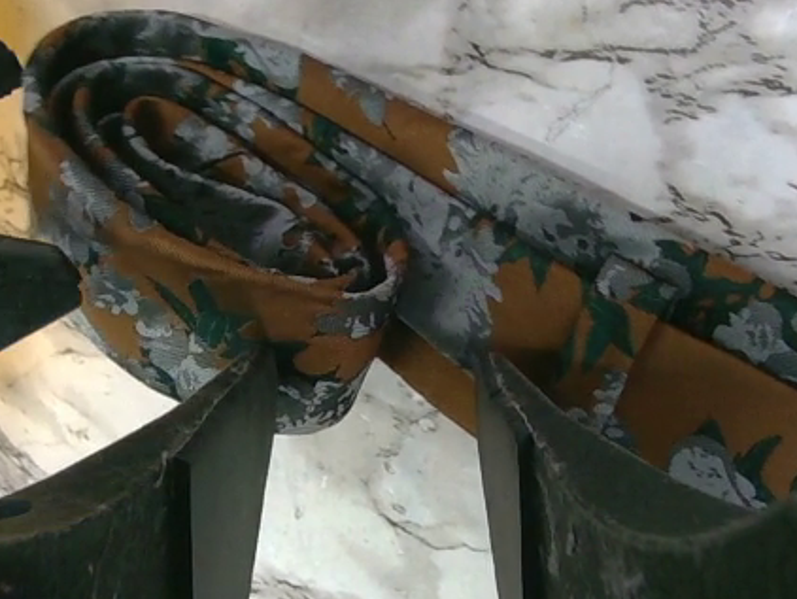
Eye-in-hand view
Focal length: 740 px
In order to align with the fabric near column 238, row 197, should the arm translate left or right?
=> Left
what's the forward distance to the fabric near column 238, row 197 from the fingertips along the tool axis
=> ~3.5 centimeters
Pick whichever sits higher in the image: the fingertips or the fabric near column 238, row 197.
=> The fabric near column 238, row 197
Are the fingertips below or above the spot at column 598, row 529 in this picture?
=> Above
